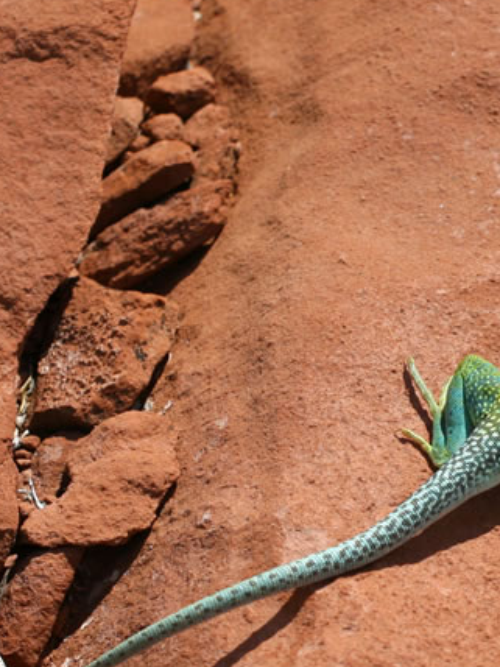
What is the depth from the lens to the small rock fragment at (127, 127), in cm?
693.4
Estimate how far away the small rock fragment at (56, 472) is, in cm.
564.1
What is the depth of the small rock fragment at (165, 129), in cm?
702.0
